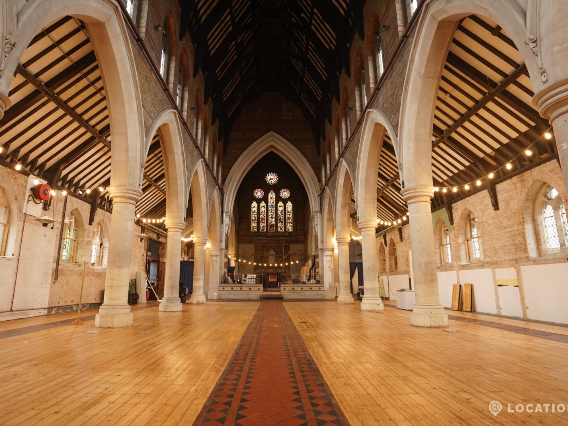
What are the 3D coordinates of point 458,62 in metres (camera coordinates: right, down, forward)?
(4.29, -3.73, 8.50)

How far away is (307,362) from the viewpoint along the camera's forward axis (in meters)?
4.04

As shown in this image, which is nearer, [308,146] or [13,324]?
[13,324]

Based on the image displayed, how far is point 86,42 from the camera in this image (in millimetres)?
7766

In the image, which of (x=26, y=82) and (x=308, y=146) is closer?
(x=26, y=82)

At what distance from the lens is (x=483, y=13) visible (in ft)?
17.6

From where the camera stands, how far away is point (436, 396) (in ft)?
9.46

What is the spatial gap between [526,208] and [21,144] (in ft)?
47.0

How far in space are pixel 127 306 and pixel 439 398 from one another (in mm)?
6424

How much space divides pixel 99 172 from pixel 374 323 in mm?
10629

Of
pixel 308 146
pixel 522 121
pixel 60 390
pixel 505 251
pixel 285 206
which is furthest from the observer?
pixel 285 206

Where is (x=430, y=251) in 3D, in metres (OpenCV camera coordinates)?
(3.22, 0.85, 7.55)

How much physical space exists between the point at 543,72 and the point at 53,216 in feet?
40.9

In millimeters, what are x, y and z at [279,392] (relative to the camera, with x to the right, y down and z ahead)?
(-50, 1568, 2904)

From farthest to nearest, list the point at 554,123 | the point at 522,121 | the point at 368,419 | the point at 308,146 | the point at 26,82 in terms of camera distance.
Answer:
the point at 308,146, the point at 522,121, the point at 26,82, the point at 554,123, the point at 368,419

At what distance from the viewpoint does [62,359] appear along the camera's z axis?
402 centimetres

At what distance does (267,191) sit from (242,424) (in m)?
30.8

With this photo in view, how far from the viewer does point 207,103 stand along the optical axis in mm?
16634

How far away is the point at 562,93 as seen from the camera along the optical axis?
374cm

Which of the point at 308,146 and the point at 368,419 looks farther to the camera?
the point at 308,146

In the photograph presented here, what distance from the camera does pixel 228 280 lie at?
21.0 m

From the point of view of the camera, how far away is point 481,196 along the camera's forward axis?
12041 mm

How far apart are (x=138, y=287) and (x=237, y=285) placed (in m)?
5.68
